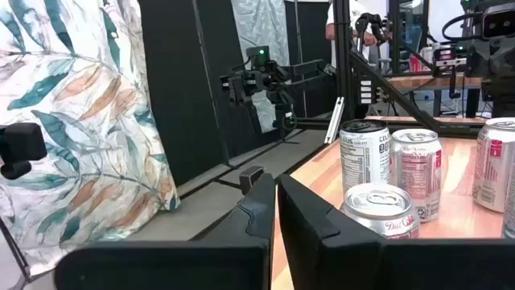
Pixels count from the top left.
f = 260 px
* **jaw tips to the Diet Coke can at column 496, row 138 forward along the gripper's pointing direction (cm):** 21.9
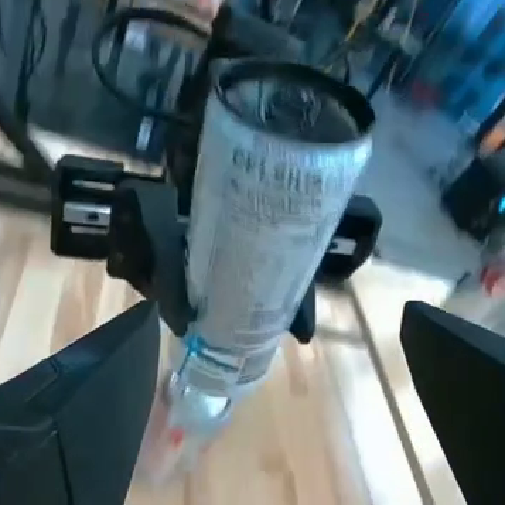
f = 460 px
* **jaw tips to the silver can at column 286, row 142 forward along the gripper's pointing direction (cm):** 3.5
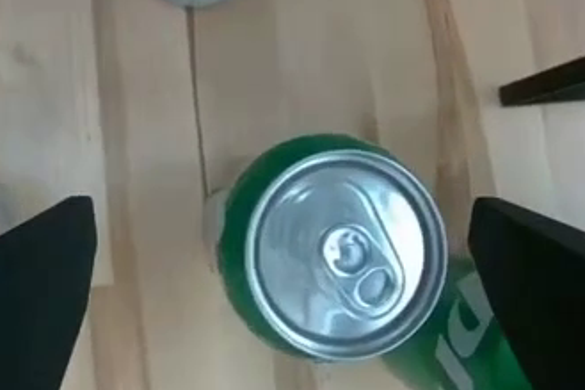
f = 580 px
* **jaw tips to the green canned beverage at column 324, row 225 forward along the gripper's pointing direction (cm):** 3.6
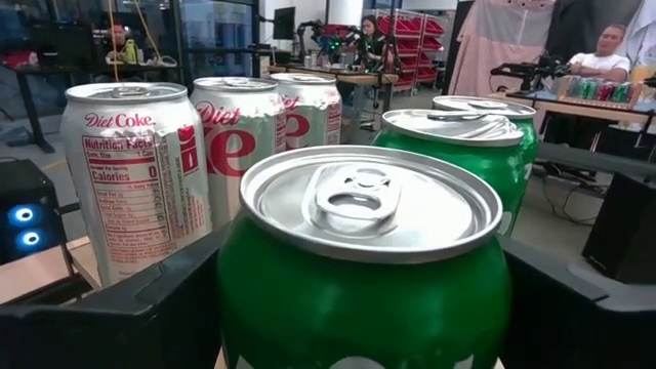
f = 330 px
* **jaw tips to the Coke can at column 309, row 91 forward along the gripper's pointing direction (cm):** 15.8
